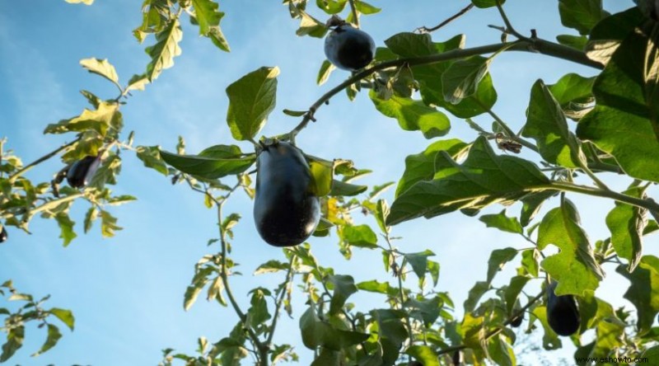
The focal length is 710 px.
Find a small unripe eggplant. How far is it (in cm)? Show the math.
Pixel: (284, 196)
Edges: (279, 142), (289, 246)
Apparent size = sqrt((289 - 279)^2 + (246 - 142)^2) = 104 px
Real size ≈ 12.0 cm
Distance = focal length * real size / apparent size = 710 * 12.0 / 104 = 81.9 cm
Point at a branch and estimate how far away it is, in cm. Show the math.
Pixel: (450, 56)
Edges: (289, 133), (600, 63)
Apparent size = sqrt((600 - 289)^2 + (133 - 63)^2) = 319 px
Real size ≈ 38.8 cm
Distance = focal length * real size / apparent size = 710 * 38.8 / 319 = 86.4 cm
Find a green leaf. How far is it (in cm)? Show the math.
Pixel: (468, 185)
Edges: (392, 204), (535, 166)
Apparent size = sqrt((535 - 392)^2 + (204 - 166)^2) = 148 px
Real size ≈ 16.5 cm
Distance = focal length * real size / apparent size = 710 * 16.5 / 148 = 79.2 cm
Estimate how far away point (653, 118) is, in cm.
69.8
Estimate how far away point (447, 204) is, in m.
0.81
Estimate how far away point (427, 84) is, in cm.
109.0
